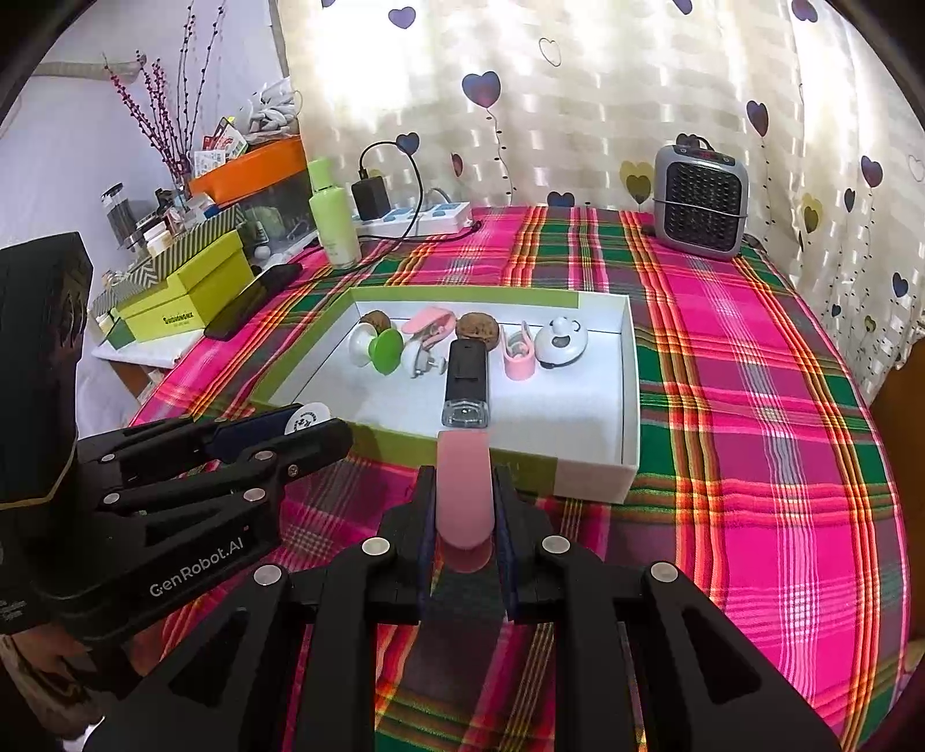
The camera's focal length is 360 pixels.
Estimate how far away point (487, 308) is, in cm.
27.6
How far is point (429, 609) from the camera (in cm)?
14.3
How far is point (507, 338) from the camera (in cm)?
25.3
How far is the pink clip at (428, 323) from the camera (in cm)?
27.8
